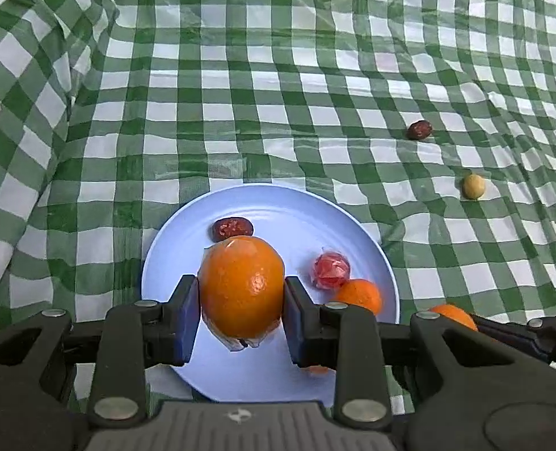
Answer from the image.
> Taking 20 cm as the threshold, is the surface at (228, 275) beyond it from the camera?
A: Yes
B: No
B
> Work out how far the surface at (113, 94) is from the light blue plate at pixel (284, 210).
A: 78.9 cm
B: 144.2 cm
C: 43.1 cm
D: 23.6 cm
D
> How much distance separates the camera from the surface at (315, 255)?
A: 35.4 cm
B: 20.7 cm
A
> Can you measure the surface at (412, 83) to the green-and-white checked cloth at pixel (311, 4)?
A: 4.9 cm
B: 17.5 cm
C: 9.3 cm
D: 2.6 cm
B
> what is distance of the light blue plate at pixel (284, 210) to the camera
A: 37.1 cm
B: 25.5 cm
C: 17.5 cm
A
